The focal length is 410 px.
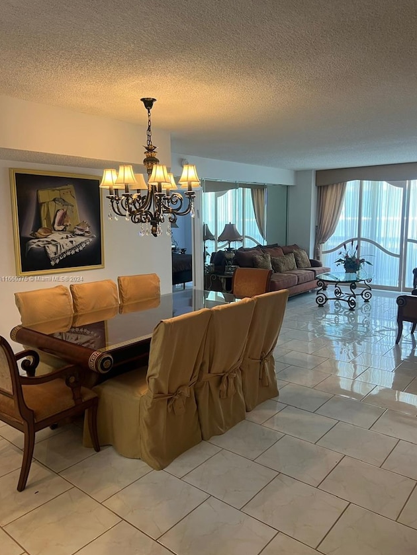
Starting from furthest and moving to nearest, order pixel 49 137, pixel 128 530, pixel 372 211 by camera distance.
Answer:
pixel 372 211 → pixel 49 137 → pixel 128 530

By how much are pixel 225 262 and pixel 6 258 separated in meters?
4.28

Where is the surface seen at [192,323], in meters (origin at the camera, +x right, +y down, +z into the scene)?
(-0.10, 0.28, 2.56)

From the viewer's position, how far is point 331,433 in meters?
3.03

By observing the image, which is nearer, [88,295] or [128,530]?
[128,530]

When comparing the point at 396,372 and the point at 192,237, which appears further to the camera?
the point at 192,237

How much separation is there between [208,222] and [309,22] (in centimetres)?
553

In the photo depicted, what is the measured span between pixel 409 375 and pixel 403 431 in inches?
47.9

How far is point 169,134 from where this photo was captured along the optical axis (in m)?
4.95

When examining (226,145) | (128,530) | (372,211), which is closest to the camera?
(128,530)

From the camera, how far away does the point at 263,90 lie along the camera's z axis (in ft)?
10.8

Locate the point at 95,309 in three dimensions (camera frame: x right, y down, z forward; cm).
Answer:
(-104, 29, 381)

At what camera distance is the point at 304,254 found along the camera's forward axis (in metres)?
9.00

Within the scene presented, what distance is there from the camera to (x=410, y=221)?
8.40 metres

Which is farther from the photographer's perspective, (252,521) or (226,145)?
(226,145)

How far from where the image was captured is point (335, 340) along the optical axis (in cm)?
530

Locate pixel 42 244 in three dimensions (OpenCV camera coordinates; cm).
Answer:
(-174, -35, 434)

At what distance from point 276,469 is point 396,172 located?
726cm

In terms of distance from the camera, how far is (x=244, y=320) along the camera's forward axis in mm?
2985

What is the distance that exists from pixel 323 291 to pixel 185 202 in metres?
3.33

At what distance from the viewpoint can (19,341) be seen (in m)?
2.99

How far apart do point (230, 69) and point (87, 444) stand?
2729 millimetres

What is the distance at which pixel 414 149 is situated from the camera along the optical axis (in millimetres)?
6414
